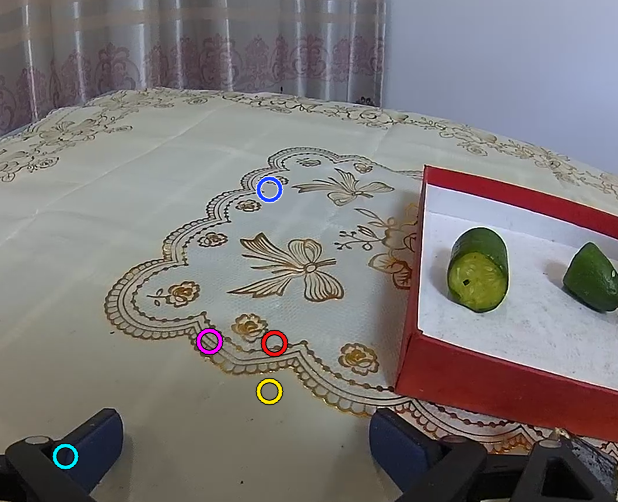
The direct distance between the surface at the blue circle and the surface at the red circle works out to 167 millimetres.
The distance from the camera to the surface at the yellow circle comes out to 170 millimetres.
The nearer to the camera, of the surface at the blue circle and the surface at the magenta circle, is the surface at the magenta circle.
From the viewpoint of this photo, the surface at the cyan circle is 86 millimetres away.
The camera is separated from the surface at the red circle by 193 millimetres.
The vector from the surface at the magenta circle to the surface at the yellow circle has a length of 40 millimetres.
